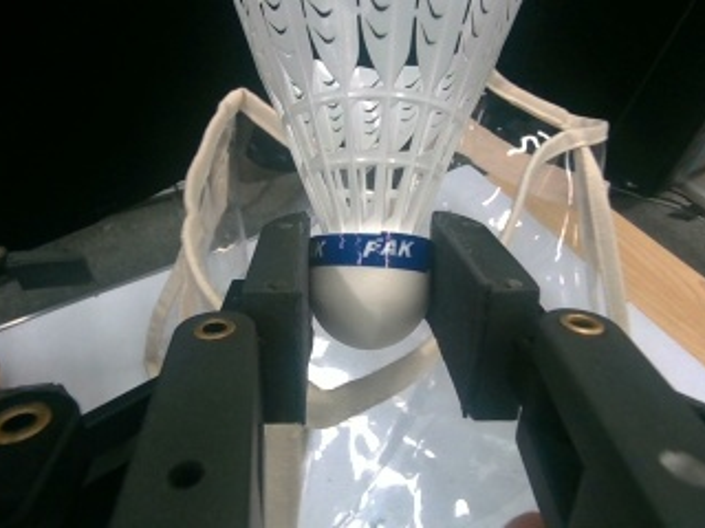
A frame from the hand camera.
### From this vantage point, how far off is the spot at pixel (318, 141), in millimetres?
It's roughly 98 millimetres from the lens.

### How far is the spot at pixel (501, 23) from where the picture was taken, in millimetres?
I'd say 94 millimetres.

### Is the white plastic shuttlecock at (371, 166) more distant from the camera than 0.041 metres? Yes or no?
Yes.

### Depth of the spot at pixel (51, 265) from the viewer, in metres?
Close to 0.255 metres.

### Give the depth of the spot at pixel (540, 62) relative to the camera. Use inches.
Maybe 51.5 inches.

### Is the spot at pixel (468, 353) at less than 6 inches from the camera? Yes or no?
Yes.

